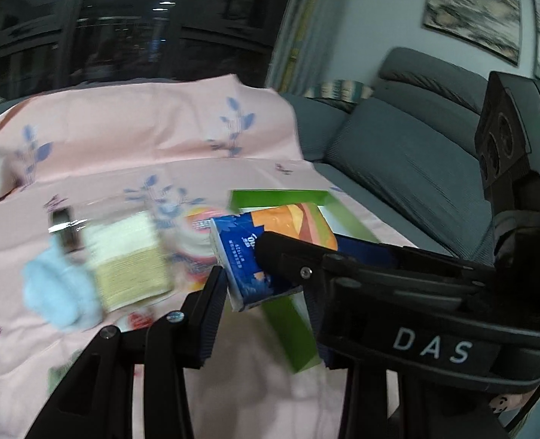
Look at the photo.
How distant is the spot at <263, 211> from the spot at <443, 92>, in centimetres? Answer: Approximately 103.3 centimeters.
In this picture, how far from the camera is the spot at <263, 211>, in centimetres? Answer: Roughly 13.1 centimeters.
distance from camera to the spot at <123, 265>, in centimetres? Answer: About 20.1 centimeters.
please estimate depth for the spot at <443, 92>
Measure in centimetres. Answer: It's 65.9 centimeters away.
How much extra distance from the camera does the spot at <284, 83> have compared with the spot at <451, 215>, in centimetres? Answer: It's 59.2 centimeters deeper.
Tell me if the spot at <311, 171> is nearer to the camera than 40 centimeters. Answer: no
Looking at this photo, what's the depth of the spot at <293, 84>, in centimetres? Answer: 116.5 centimeters, roughly.
